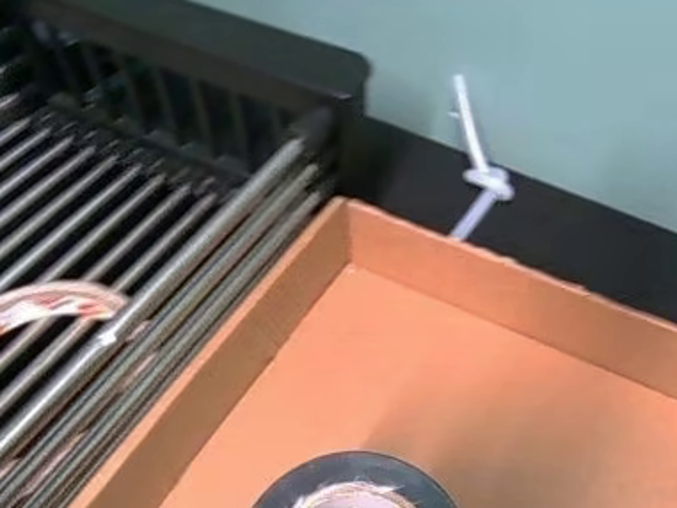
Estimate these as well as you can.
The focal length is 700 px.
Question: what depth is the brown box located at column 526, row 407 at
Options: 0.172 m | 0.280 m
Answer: 0.280 m

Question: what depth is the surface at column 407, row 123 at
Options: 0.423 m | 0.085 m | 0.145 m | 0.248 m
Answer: 0.423 m

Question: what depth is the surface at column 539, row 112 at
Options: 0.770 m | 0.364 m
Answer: 0.364 m

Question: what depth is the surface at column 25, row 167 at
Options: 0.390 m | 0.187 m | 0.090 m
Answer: 0.390 m

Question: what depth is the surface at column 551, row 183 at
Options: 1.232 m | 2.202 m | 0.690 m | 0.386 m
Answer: 0.386 m

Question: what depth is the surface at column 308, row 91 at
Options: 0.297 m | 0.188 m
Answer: 0.297 m

